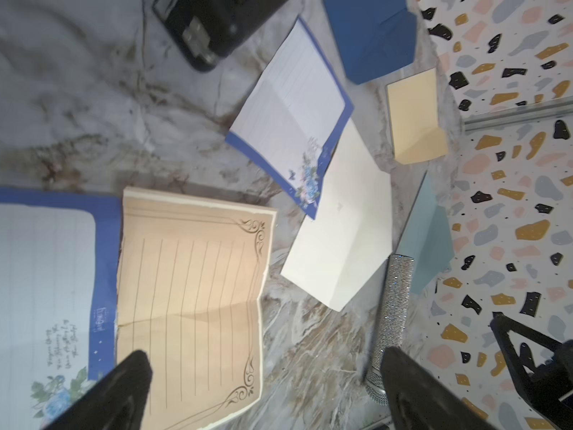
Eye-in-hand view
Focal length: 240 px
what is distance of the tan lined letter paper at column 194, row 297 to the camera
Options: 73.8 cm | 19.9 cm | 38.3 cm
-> 19.9 cm
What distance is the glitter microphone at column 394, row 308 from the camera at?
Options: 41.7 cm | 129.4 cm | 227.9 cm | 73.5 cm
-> 41.7 cm
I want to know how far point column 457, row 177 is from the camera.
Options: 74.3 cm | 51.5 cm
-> 74.3 cm
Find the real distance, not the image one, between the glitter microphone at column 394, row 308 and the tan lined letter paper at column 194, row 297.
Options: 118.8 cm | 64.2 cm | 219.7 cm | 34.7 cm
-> 34.7 cm
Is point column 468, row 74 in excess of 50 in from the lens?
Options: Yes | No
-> No
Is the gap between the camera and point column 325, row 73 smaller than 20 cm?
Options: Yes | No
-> No
